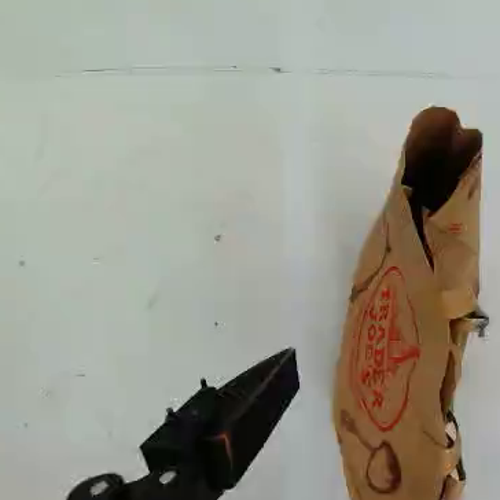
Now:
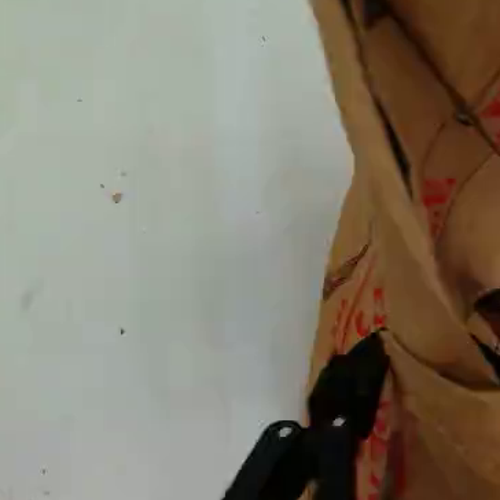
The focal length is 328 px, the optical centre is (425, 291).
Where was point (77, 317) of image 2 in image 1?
[187, 315]
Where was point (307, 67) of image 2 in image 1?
[342, 158]
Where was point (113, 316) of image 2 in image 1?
[211, 314]
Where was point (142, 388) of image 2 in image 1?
[228, 362]
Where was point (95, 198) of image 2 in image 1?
[204, 238]
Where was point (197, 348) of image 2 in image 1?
[266, 335]
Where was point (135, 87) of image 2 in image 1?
[233, 169]
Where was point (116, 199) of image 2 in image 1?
[216, 239]
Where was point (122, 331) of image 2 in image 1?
[216, 324]
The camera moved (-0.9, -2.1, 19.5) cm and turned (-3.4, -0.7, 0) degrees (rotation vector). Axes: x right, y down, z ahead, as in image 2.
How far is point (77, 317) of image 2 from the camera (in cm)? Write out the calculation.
Match in image 1: (187, 315)
Lens distortion: too large to triangulate
Depth by eye ≈ 34.4 cm
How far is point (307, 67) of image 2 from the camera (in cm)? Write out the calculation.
Match in image 1: (342, 158)
Lens distortion: small
Without the rotation = (342, 158) rotated by (3.4, 0.7, 0) degrees = (344, 135)
Disparity in y = 135 - 67 = 68 px
Pixels from centre = 135 - 291 = -156 px
Depth = (focal length · move down - pixels from centre · move ahead) / disparity = (328 · (-2.1) - (-156) · 19.5) / 68 = (-688.8 - (-3042)) / 68 = 2353.2 / 68 = 34.6 cm
